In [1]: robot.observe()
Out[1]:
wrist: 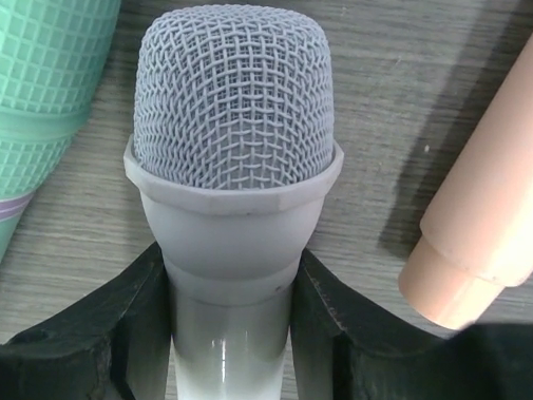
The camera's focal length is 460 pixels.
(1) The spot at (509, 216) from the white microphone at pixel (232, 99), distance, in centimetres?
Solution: 7.4 cm
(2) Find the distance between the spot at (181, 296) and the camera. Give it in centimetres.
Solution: 11.5 cm
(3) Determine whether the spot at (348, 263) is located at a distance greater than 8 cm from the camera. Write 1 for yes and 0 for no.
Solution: 1
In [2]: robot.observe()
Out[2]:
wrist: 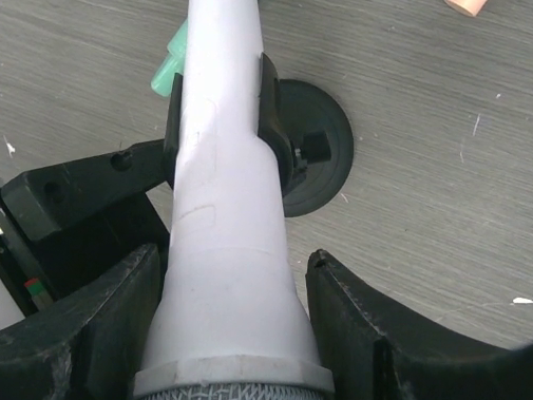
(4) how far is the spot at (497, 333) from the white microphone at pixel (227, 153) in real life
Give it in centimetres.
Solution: 33.8 cm
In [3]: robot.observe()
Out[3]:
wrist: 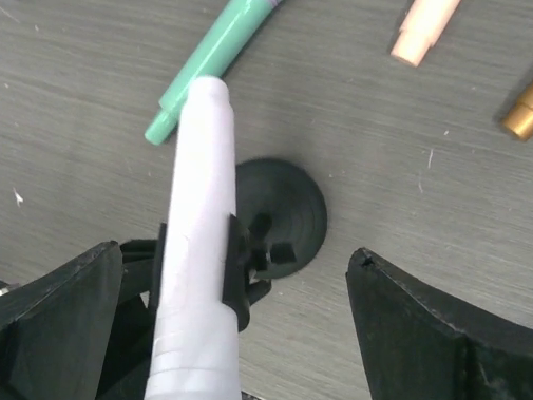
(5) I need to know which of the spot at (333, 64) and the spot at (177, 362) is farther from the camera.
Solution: The spot at (333, 64)
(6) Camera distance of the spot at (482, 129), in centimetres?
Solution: 38.6 cm
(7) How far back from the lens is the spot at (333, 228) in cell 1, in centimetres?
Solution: 14.8 cm
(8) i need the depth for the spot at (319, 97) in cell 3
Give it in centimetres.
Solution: 41.5 cm
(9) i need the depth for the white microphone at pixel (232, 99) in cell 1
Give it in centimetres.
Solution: 9.0 cm
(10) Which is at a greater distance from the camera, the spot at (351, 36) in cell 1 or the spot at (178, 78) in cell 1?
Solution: The spot at (351, 36) in cell 1
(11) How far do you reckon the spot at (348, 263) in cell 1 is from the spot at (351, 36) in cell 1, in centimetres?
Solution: 7.2 cm
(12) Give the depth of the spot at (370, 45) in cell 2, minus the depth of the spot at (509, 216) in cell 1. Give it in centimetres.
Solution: 23.2 cm
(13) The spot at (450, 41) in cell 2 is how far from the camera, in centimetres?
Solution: 33.4 cm
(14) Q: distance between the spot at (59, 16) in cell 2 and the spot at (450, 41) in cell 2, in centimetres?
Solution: 32.4 cm
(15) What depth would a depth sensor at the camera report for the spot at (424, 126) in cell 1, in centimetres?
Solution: 13.3 cm
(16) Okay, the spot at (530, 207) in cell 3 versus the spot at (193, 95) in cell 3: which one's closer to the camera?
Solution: The spot at (193, 95) in cell 3
